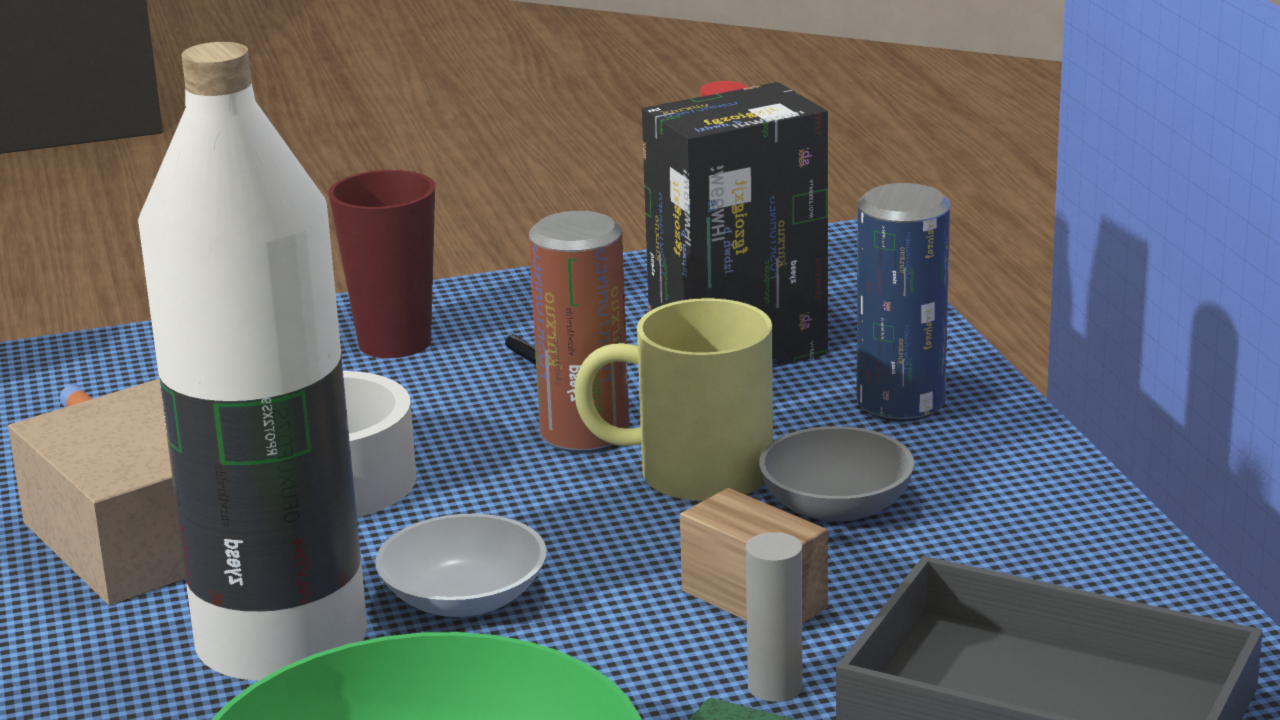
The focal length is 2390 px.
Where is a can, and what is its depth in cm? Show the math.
Location: (902, 301)
Edge pixels: (902, 421), (903, 183)
Span in the image = √((903 − 902)² + (421 − 183)²) = 238 px
True span ≈ 14.1 cm
Distance = focal length × true span ÷ span in the image = 2390 × 14.1 ÷ 238 = 141.6 cm
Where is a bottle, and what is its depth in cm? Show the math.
Location: (251, 381)
Edge pixels: (158, 371), (340, 347)
Span in the image = √((340 − 158)² + (371 − 347)²) = 184 px
True span ≈ 8.6 cm
Distance = focal length × true span ÷ span in the image = 2390 × 8.6 ÷ 184 = 111.7 cm
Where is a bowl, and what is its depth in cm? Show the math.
Location: (461, 563)
Edge pixels: (376, 565), (541, 565)
Span in the image = 541 − 376 = 165 px
True span ≈ 8.6 cm
Distance = focal length × true span ÷ span in the image = 2390 × 8.6 ÷ 165 = 124.6 cm
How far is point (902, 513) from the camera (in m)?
1.315
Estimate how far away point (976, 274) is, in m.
3.674
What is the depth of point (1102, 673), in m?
1.159
